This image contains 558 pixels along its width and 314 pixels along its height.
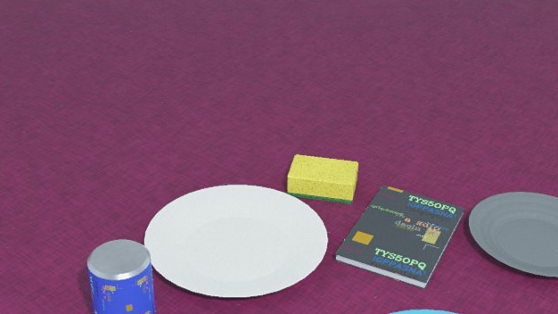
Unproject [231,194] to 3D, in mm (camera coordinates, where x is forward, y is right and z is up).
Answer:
(1224, -73, -58)

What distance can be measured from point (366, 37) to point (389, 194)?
0.629m

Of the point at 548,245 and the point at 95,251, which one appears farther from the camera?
the point at 548,245

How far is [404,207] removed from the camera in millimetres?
1216

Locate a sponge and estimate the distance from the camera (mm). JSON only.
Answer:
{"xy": [323, 178], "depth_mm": 1232}

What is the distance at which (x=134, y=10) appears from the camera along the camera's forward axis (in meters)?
1.889

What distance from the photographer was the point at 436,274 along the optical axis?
110.4cm

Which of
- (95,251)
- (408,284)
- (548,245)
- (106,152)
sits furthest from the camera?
(106,152)

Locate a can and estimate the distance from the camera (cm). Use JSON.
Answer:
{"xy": [122, 291], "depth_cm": 93.1}

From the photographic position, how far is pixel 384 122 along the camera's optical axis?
1.461 metres

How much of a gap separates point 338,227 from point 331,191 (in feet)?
0.229

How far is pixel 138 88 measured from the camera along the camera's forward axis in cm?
155.4

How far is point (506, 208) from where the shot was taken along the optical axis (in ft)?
4.002

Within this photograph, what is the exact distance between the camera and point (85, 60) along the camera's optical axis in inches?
65.19

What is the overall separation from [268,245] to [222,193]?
129mm

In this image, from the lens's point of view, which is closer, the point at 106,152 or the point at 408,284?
the point at 408,284

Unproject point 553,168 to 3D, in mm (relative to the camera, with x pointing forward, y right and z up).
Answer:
(1342, 459, -19)

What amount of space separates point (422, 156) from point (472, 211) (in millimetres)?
196

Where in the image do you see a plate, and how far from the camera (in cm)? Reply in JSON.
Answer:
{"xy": [235, 241], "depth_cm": 115.1}

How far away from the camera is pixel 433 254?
1121mm

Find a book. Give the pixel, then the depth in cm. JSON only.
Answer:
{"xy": [401, 236], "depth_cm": 115.4}
